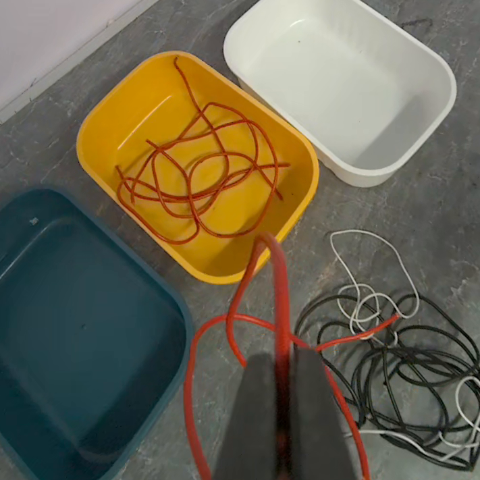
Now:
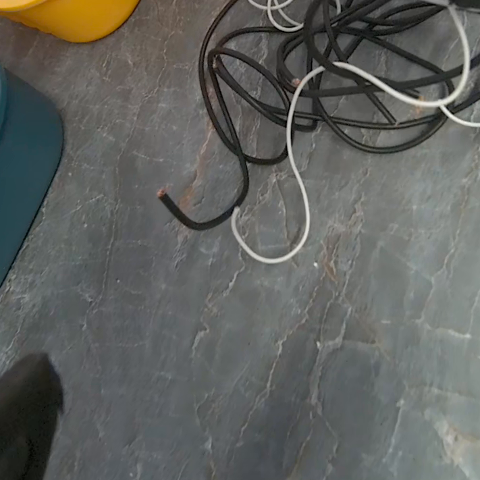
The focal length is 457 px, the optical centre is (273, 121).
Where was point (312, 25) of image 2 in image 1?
[373, 338]
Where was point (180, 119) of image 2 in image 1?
hidden
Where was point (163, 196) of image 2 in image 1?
hidden
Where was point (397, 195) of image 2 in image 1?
[403, 476]
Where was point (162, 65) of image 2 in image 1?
[269, 319]
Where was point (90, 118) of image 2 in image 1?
[213, 338]
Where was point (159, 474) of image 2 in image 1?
out of view
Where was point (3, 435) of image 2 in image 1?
on the gripper
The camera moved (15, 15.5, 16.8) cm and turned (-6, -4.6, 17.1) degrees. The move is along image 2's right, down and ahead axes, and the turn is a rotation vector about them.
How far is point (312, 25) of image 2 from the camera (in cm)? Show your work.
Same point in image 1: (373, 338)
Lens distortion: small, but non-square pixels can throw off triangulation
Depth ≈ 26.3 cm
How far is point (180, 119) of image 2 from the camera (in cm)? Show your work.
Same point in image 1: hidden, so can't triangulate
Depth ≈ 27.6 cm
